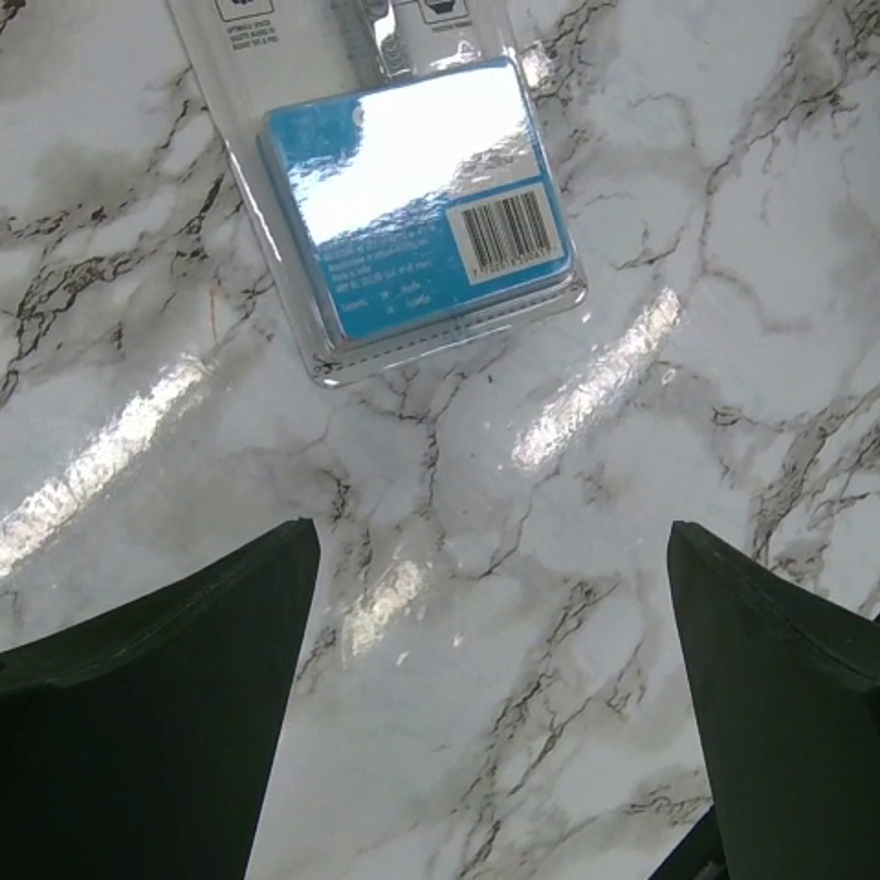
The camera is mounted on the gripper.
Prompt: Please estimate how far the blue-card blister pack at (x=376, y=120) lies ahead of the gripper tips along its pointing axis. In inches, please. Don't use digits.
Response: five inches

